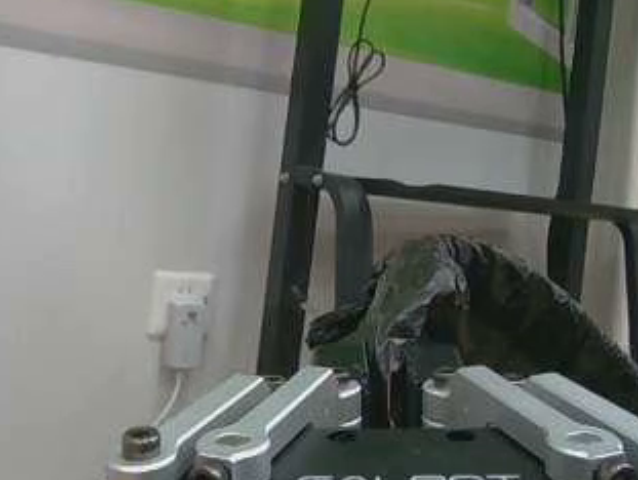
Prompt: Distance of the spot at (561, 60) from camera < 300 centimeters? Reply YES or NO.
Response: YES

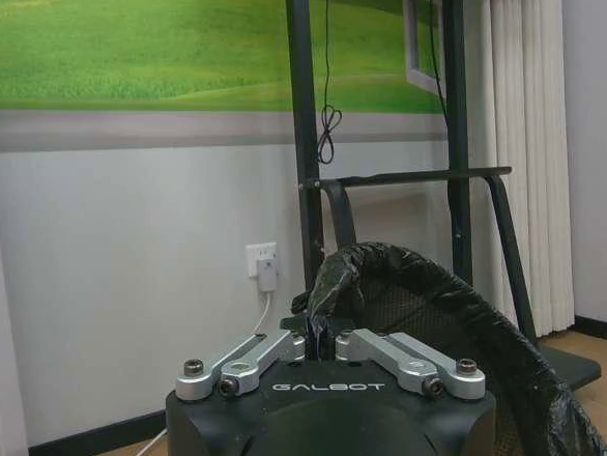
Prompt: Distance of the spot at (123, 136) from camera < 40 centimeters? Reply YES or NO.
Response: NO

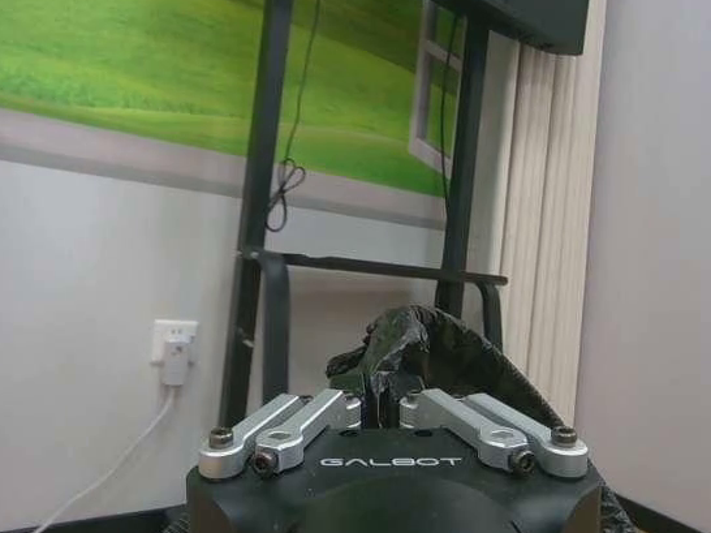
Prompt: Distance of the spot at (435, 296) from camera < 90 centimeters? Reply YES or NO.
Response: NO

